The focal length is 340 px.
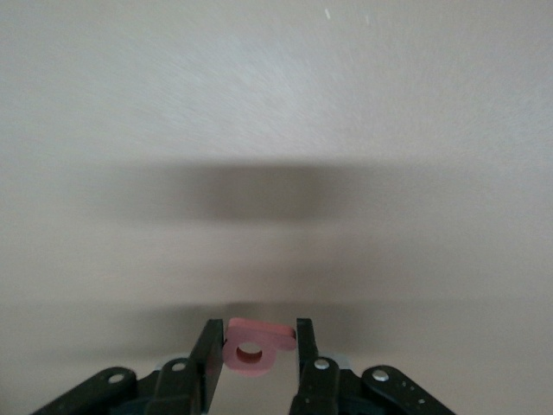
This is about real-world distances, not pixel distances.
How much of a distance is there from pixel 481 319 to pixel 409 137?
11.2cm

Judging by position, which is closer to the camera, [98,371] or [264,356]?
[264,356]

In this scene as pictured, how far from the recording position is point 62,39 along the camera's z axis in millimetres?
149

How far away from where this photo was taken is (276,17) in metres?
0.151

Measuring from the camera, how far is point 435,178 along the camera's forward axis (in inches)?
6.66

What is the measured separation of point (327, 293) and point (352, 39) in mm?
126

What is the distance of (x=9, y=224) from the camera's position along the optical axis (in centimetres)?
16.5

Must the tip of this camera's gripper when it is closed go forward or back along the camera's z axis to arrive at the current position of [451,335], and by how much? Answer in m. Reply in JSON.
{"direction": "forward", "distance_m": 0.024}

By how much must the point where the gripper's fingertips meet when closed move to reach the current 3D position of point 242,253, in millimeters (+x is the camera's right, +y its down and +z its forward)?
(-9, -40, 9)

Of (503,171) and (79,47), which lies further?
(503,171)

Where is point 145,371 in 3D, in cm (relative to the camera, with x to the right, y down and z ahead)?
(-7.4, 8.9, 18.5)

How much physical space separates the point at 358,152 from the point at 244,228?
0.224 ft

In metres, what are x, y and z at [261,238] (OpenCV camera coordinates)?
(-0.009, 0.014, 0.172)

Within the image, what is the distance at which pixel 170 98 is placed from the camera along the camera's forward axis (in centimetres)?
15.6

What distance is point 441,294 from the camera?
0.183 metres

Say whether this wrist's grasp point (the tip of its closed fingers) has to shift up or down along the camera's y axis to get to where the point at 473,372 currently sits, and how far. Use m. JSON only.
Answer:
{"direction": "down", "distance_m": 0.032}

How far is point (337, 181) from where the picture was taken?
0.549 feet

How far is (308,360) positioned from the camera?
12.1 cm

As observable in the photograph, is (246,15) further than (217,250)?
No

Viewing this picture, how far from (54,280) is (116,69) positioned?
111mm

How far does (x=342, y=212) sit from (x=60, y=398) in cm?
13.3

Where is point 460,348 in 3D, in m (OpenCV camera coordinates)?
(0.104, 0.079, 0.190)

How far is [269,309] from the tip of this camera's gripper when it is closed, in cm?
1.9

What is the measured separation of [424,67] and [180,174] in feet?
0.420

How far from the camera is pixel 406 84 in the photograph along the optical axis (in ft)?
0.522
